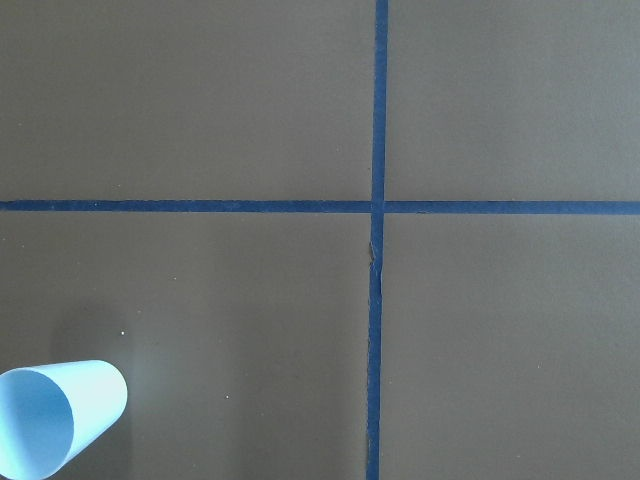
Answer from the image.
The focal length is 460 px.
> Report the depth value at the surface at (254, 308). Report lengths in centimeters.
38
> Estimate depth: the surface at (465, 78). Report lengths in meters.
0.37
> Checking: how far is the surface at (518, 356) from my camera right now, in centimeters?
35
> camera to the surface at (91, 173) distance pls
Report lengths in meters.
0.41
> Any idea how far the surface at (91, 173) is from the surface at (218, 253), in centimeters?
14
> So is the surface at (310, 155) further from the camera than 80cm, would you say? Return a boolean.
False
